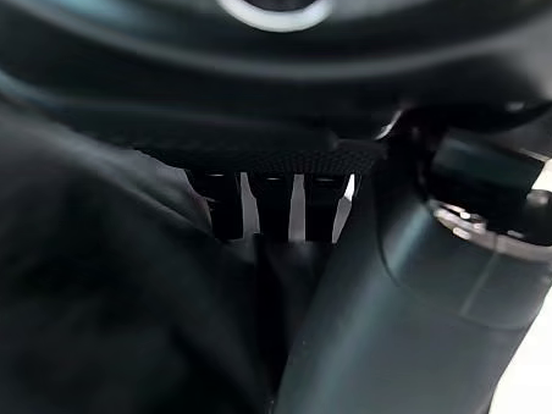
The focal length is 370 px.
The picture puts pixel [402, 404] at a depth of 6.4 centimetres.
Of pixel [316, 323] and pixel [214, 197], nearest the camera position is pixel [316, 323].
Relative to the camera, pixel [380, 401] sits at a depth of 6.5 centimetres.
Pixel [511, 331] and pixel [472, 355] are 0.7 centimetres apart.
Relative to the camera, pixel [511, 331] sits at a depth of 5.6 centimetres.
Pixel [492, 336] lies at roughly 5.6 centimetres from the camera.
